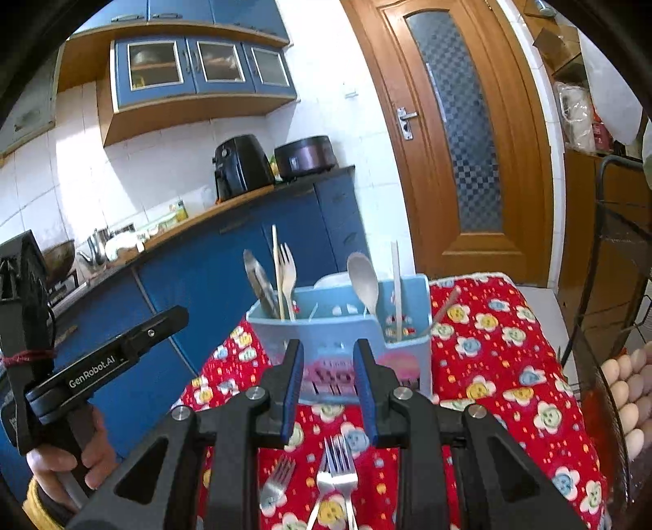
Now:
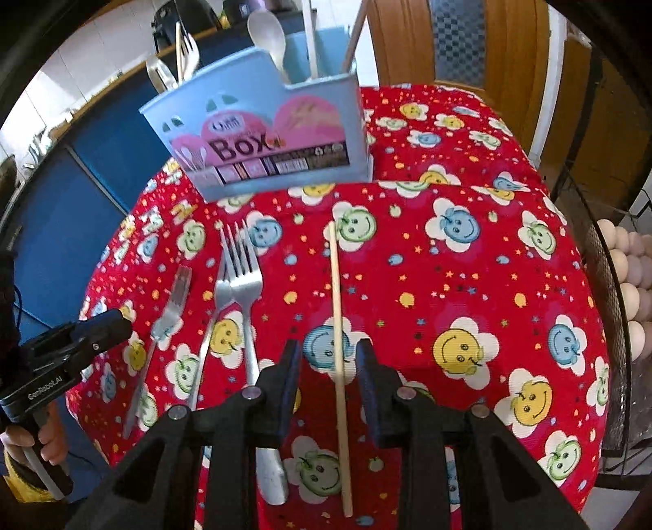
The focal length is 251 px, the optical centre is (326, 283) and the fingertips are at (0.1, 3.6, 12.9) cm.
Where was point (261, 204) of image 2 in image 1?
[351, 417]
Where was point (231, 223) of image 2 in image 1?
[328, 430]
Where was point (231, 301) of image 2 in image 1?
[333, 489]
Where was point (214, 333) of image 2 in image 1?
[321, 509]
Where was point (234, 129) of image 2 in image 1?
[340, 367]
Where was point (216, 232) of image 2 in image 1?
[314, 435]
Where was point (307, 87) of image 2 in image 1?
[399, 348]
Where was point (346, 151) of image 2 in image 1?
[419, 383]
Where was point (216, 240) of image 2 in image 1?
[315, 441]
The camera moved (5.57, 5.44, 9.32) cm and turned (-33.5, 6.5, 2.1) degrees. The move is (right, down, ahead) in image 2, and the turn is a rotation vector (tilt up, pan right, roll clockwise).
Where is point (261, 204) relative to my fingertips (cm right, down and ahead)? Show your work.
Same point in image 1: (351, 417)
Lens distortion: too large to triangulate
Depth ≈ 20.4 cm
Right of the camera ≈ -5.7 cm
Down from the camera ≈ -6.9 cm
Offset = (right, down, depth) - fingertips = (-5.7, -6.9, 20.4) - (0.1, 3.6, 12.9) = (-5.8, -10.5, 7.5) cm
Between the fingers? no
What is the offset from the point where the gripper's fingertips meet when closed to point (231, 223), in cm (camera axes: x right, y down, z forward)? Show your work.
Same point in image 1: (328, 430)
Lens distortion: too large to triangulate
Depth ≈ 20.4 cm
Right of the camera ≈ -8.4 cm
Down from the camera ≈ -5.2 cm
Offset = (right, down, depth) - fingertips = (-8.4, -5.2, 20.4) - (0.1, 3.6, 12.9) = (-8.5, -8.8, 7.5) cm
Between the fingers? no
